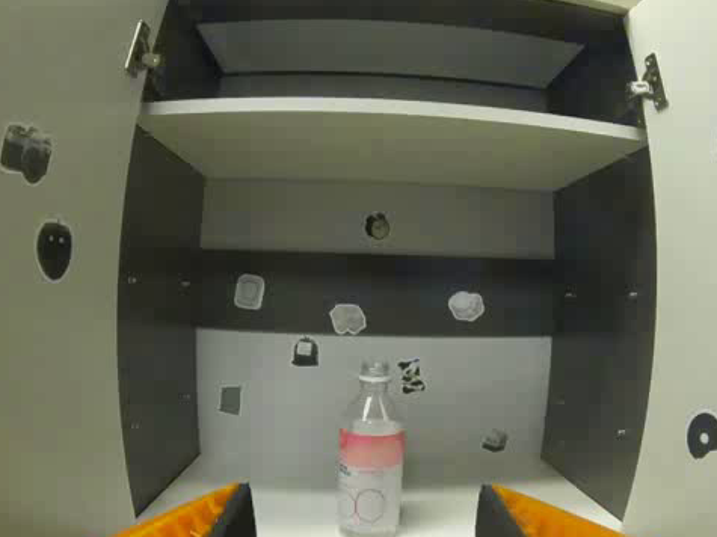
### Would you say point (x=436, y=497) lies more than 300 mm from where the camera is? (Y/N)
Y

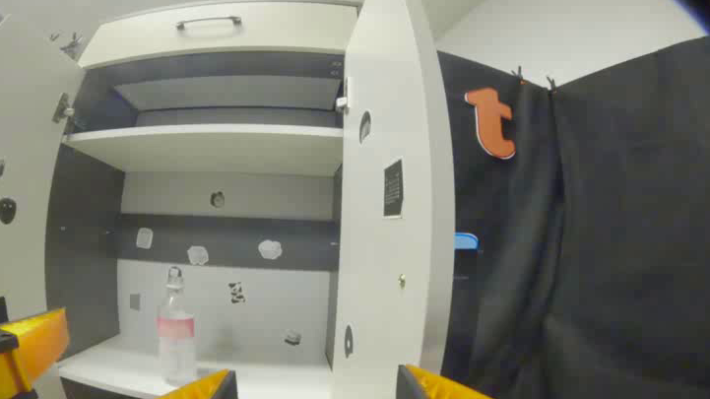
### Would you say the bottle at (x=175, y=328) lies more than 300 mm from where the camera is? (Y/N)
Y

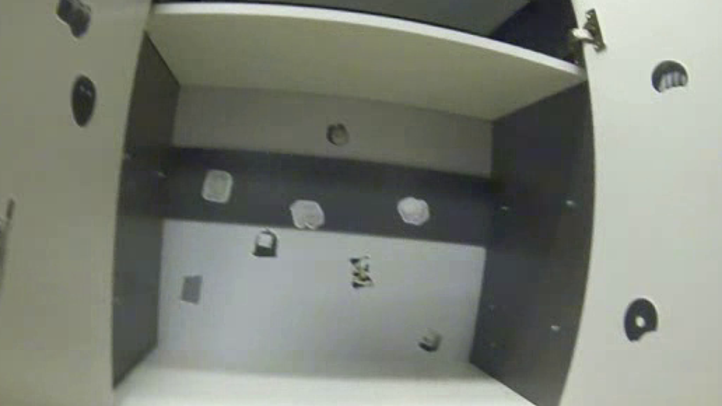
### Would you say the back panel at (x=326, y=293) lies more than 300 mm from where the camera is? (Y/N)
Y

